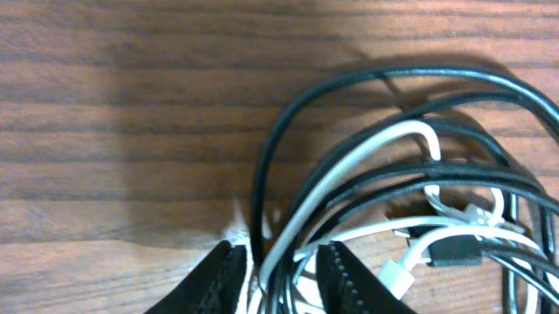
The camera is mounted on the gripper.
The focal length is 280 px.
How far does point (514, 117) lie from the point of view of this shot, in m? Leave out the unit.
0.122
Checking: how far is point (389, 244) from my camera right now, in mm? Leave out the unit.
122
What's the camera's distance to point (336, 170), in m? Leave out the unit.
0.103
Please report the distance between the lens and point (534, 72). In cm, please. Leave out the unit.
12.1
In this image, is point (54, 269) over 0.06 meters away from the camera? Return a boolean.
true
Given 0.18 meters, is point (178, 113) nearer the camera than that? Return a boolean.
true
